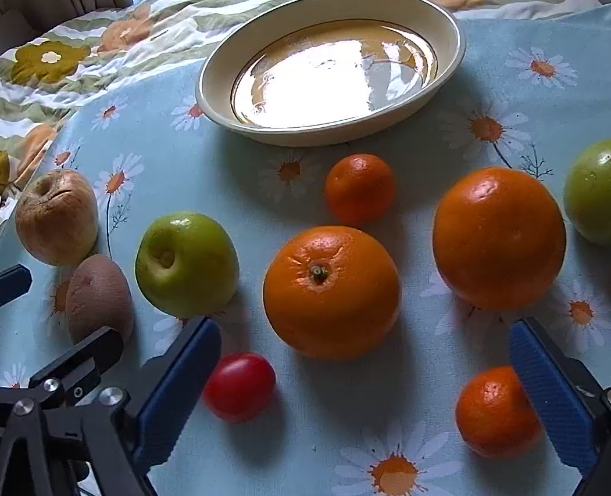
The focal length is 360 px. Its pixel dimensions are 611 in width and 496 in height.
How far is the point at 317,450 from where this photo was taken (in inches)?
5.55

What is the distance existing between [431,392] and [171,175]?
0.726 ft

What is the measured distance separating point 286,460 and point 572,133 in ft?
0.828

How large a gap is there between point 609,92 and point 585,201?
0.156m

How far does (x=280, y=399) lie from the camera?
0.156 meters

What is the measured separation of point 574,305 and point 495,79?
173 mm

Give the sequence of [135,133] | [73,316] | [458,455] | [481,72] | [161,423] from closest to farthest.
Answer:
[161,423], [458,455], [73,316], [481,72], [135,133]

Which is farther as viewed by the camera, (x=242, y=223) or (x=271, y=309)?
(x=242, y=223)

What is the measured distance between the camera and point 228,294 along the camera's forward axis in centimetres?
17.0

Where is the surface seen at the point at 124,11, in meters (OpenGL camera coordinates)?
(-0.767, 0.895, -1.049)

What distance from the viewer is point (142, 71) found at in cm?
76.0

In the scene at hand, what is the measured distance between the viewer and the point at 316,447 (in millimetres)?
142

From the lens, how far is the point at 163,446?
74mm

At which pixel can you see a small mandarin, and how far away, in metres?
(495,410), 0.103 metres

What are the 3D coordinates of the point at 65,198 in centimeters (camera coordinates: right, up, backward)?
(-16.4, 2.9, -19.9)

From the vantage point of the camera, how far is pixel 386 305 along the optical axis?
134 millimetres

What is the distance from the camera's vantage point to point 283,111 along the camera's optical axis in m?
0.239

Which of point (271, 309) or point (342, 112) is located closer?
point (271, 309)
